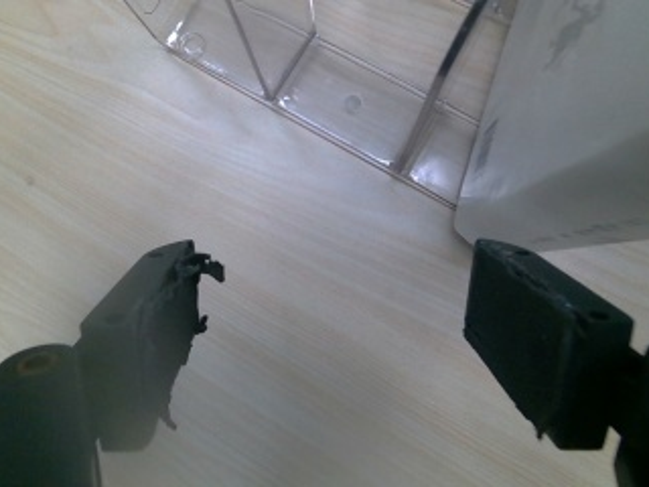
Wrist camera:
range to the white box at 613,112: 10cm
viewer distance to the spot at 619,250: 23cm
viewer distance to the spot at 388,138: 24cm
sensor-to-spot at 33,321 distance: 25cm
